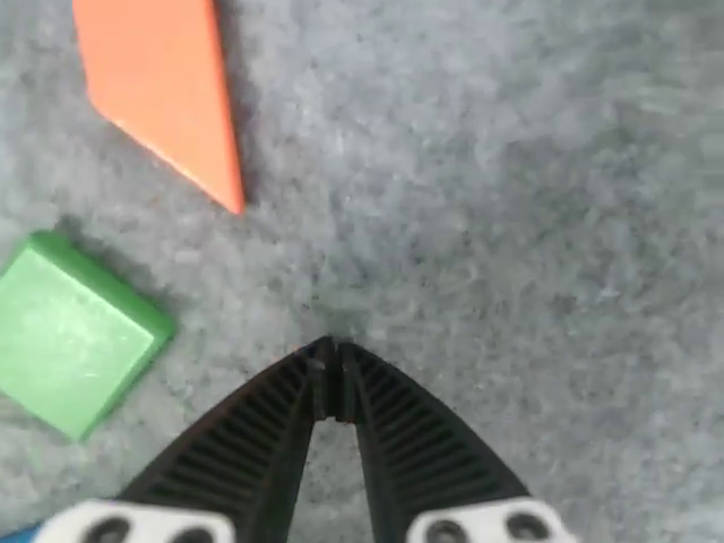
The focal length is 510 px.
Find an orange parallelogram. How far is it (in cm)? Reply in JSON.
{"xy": [164, 91], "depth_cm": 10.2}
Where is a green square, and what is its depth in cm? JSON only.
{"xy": [74, 335], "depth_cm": 11.1}
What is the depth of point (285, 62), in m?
0.11
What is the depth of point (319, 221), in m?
0.12
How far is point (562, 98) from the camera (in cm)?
11.3
